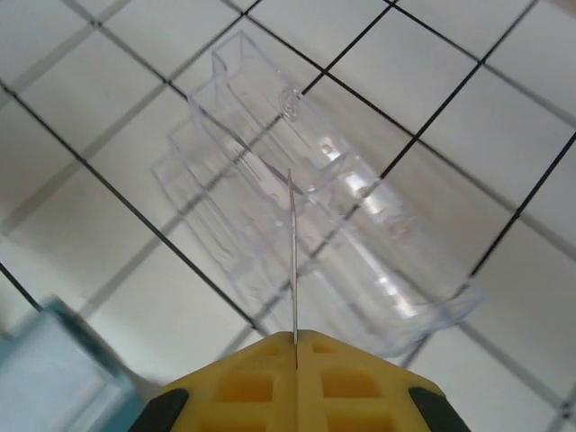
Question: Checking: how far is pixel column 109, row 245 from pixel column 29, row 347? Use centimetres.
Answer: 8.6

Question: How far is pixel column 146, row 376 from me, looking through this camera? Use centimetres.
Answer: 25.2

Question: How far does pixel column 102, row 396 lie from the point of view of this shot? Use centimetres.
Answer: 24.1

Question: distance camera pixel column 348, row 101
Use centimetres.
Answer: 30.8

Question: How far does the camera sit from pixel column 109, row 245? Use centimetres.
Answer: 27.8

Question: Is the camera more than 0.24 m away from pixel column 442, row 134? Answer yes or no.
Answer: Yes

